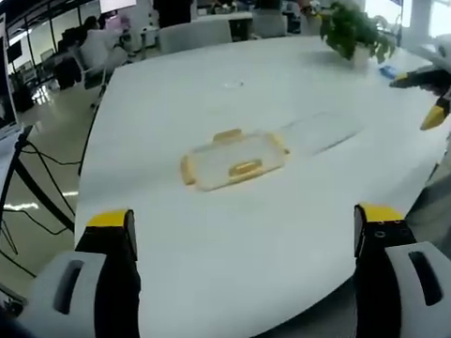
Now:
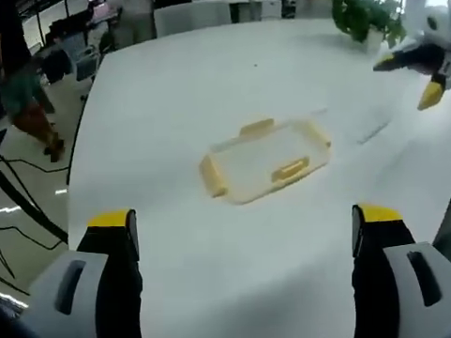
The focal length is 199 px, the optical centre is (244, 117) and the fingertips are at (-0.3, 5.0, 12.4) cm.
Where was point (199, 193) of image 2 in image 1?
[176, 182]
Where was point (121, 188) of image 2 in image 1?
[120, 177]
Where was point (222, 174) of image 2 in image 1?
[194, 169]
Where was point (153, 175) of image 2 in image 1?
[145, 168]
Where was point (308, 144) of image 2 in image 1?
[268, 150]
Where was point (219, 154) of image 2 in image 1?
[196, 154]
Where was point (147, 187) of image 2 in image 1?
[139, 175]
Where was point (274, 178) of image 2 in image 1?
[231, 173]
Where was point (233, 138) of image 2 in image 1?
[209, 143]
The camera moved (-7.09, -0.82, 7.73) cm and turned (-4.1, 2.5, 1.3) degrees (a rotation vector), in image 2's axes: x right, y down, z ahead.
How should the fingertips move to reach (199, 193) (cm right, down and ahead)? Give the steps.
In image 1: (176, 182)
Lens distortion: too large to triangulate
Depth by eye ≈ 24.7 cm
Right of the camera ≈ -6.0 cm
Down from the camera ≈ 10.2 cm
From the fingertips = (right, down, depth) - fingertips = (-6.0, 10.2, 24.7) - (-0.3, 5.0, 12.4) = (-5.7, 5.2, 12.3) cm
Between the fingers? no
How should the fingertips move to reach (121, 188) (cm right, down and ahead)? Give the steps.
In image 1: (120, 177)
Lens distortion: large, but it has little effect on this depth
Without the rotation = (120, 177) rotated by (4.1, -2.5, -1.3) degrees = (111, 166)
Shift in y = 166 - 188 = -22 px
Pixels from centre = 166 - 117 = 49 px
Depth = (focal length * move down - pixels from centre * move ahead) / shift = (199 * (-0.82) - 49 * 7.73) / (-22) = (-163.18 - 378.77) / (-22) = -541.95 / (-22) = 24.6 cm
Right of the camera ≈ -18.6 cm
Down from the camera ≈ 10.7 cm
From the fingertips = (right, down, depth) - fingertips = (-18.6, 10.7, 24.6) - (-0.3, 5.0, 12.4) = (-18.3, 5.7, 12.2) cm
Between the fingers? no
